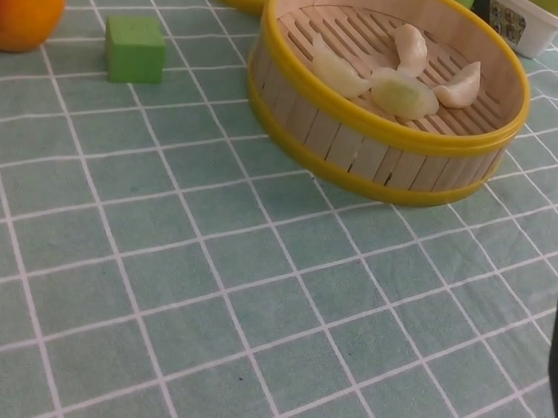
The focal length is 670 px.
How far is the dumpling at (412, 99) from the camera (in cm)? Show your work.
True size ~ 5.7 cm
Edges: (371, 83), (437, 110)
Size in pixels = sqrt((437 - 371)**2 + (110 - 83)**2) = 71 px
Distance = focal length * true size / size in pixels = 670 * 5.7 / 71 = 53.8 cm
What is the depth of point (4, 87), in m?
0.437
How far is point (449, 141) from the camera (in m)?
0.458
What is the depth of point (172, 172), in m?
0.439
